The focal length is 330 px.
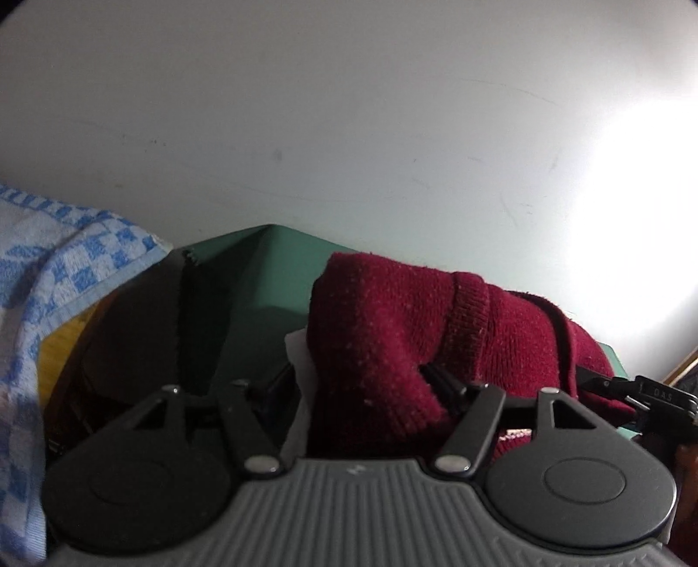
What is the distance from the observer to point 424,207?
366 mm

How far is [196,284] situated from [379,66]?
33.3 centimetres

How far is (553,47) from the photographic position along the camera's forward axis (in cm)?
23.6

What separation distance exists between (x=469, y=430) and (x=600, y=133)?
0.440 metres

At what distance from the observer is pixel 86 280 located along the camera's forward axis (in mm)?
190

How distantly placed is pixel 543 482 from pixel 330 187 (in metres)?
0.336

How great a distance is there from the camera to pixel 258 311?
0.848 ft

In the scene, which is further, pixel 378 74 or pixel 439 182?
pixel 439 182

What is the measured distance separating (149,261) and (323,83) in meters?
0.238

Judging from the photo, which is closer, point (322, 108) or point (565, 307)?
point (322, 108)

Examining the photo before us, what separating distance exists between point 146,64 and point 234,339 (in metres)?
0.302

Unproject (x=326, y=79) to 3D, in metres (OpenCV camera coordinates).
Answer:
(-0.034, -0.206, 0.266)

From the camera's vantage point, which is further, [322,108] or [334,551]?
[322,108]

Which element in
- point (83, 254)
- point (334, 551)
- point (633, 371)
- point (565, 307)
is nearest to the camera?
point (334, 551)

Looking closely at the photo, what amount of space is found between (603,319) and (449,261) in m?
0.423

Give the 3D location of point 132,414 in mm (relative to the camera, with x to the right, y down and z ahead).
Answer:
(-66, 36, 72)

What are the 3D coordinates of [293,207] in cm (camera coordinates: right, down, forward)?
(-7.6, -9.4, 35.2)

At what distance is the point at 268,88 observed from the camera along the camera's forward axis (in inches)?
10.43

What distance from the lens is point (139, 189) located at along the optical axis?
308mm

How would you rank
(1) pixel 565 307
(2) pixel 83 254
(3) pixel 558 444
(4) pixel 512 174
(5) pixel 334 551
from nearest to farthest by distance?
(5) pixel 334 551
(3) pixel 558 444
(2) pixel 83 254
(4) pixel 512 174
(1) pixel 565 307

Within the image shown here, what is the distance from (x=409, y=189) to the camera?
0.350m

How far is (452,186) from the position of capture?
35.1 centimetres

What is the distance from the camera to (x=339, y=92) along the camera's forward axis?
27.6 centimetres
